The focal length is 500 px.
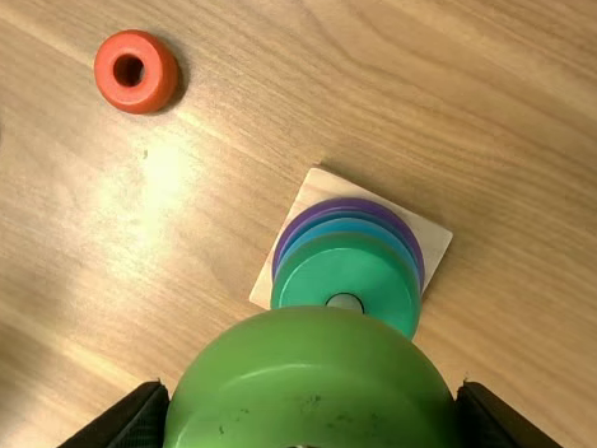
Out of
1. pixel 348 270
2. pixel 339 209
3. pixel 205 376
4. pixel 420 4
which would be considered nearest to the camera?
pixel 205 376

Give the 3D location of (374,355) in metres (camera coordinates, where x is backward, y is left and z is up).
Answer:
(-0.080, -0.012, -0.022)

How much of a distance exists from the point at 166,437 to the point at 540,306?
9.83 inches

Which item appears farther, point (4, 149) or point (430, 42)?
point (4, 149)

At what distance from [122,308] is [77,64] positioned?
14.5 cm

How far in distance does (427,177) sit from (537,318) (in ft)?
0.342

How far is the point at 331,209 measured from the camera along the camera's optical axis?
237 millimetres

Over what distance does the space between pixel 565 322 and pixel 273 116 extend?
0.669ft

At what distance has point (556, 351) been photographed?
0.917 ft

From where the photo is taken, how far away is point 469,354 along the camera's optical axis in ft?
0.936

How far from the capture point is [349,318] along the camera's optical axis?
0.087 meters

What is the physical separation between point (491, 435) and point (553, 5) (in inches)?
10.00

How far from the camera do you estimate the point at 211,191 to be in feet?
0.941

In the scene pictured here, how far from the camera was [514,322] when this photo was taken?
280mm

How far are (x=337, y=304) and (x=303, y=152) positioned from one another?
0.117 metres

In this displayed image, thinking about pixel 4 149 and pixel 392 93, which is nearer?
pixel 392 93

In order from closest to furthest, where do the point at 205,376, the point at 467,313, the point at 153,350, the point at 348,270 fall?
the point at 205,376, the point at 348,270, the point at 467,313, the point at 153,350

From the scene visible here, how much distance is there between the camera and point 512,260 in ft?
0.901

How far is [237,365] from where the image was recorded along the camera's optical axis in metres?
0.081

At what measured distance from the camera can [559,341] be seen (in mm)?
279

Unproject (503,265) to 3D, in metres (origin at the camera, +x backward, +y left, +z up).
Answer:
(-0.276, -0.116, -0.023)

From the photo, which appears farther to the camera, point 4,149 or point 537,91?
point 4,149

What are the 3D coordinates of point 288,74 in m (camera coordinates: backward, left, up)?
(-0.272, 0.005, 0.082)
